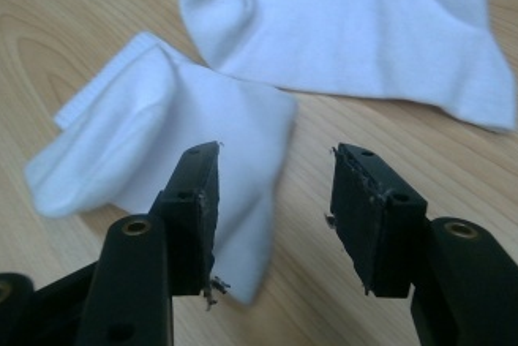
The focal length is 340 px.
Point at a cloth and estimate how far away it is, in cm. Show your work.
Pixel: (362, 32)
Endpoints: (199, 48), (499, 48)
Apparent span = 499 - 199 = 300 px
Actual span: about 14.6 cm
Depth = focal length * actual span / apparent span = 340 * 14.6 / 300 = 16.5 cm
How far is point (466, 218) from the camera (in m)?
0.15
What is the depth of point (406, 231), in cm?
7.1
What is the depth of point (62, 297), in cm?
6.1
